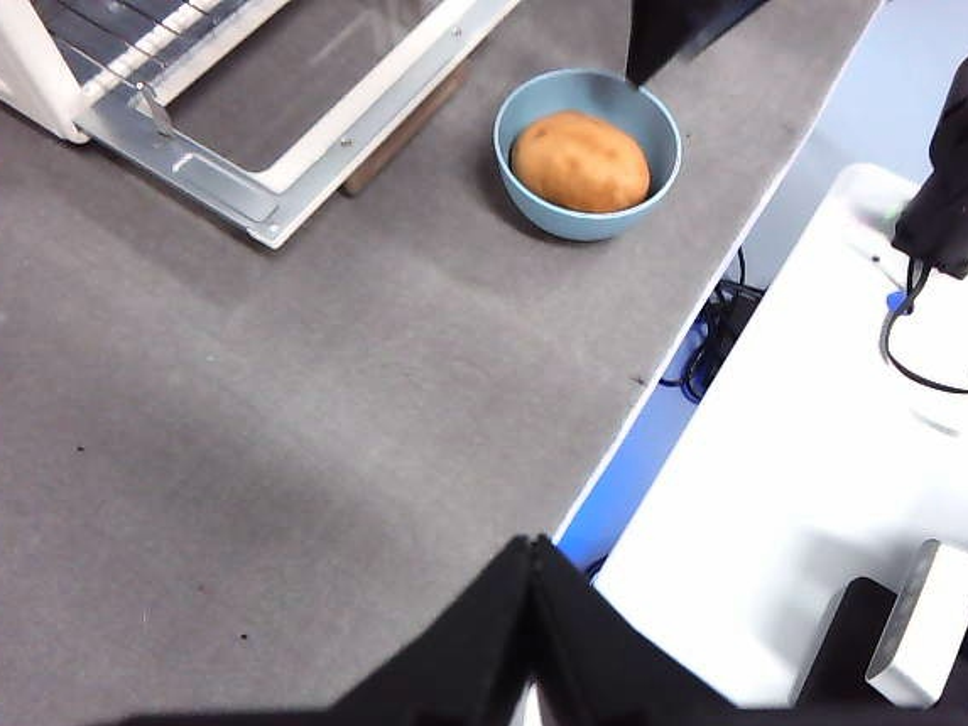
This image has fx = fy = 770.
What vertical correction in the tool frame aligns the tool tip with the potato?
up 4.8 cm

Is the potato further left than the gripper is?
no

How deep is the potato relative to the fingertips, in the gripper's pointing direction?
roughly 40.1 cm

